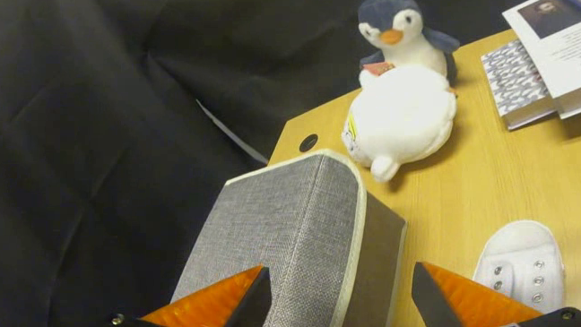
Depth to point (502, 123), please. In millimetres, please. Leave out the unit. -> 330
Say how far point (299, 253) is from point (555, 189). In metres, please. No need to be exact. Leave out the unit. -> 0.28
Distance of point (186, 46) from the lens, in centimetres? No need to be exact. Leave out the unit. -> 84
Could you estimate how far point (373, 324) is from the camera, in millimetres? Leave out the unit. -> 255
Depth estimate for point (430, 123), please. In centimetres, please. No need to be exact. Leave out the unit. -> 34
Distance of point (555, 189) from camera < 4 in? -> Nope.
